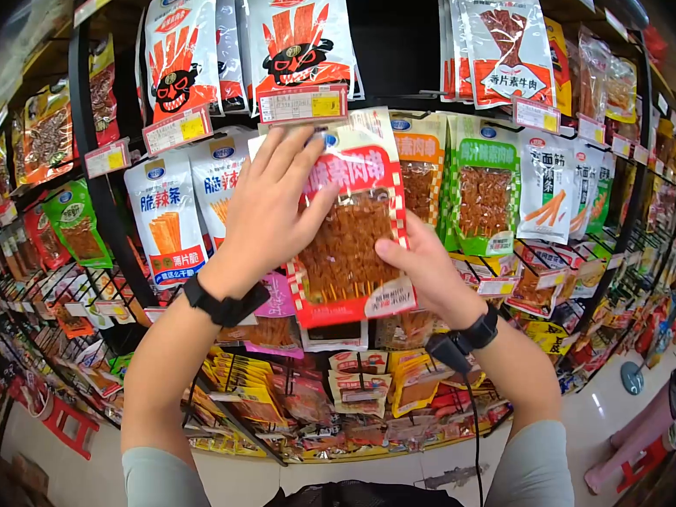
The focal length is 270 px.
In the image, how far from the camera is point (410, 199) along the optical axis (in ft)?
1.586

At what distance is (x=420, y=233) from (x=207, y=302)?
9.73 inches

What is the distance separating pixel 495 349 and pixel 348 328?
0.435m

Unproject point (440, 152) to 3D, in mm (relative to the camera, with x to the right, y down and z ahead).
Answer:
(179, -178, 420)

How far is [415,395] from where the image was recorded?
74.3 centimetres

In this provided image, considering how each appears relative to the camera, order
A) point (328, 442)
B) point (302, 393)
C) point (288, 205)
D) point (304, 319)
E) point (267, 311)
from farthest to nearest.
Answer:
point (328, 442)
point (302, 393)
point (267, 311)
point (304, 319)
point (288, 205)

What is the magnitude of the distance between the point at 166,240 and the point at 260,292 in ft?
0.858

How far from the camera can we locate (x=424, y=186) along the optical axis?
1.526 feet

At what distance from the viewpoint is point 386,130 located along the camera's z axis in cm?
27.0

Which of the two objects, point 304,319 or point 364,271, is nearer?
point 364,271

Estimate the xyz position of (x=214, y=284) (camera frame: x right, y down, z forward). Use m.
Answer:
(-0.122, 0.030, 0.243)

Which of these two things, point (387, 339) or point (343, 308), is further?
point (387, 339)

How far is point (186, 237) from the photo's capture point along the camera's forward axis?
0.426 metres

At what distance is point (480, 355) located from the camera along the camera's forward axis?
29.0 centimetres

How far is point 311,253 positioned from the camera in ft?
1.037

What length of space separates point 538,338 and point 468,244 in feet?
1.797

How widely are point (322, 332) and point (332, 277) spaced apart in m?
0.381

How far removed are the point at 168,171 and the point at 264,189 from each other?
28.9 cm

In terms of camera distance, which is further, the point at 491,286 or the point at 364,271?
the point at 491,286

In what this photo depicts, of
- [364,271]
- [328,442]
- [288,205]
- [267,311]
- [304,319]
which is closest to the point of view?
[288,205]

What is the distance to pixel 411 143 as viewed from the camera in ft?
1.428

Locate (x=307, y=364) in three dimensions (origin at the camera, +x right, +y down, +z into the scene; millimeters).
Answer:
(-98, 361, 806)

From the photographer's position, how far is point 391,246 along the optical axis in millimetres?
304
